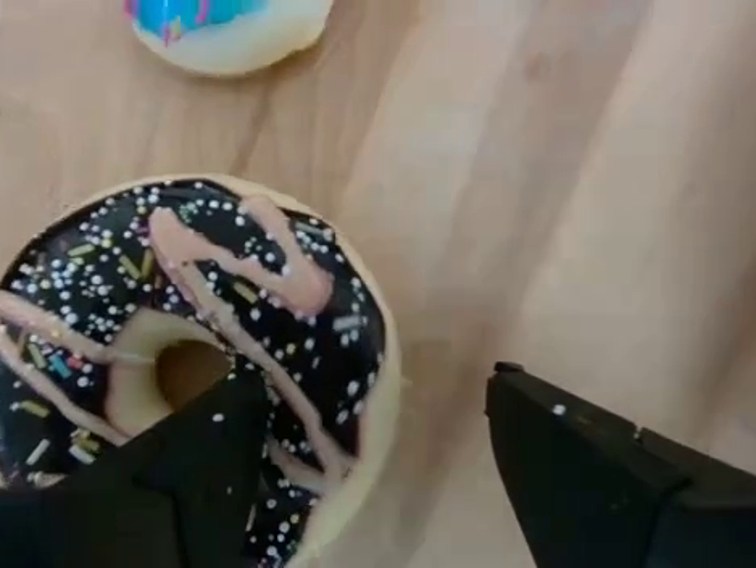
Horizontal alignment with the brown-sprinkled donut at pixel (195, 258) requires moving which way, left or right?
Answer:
left
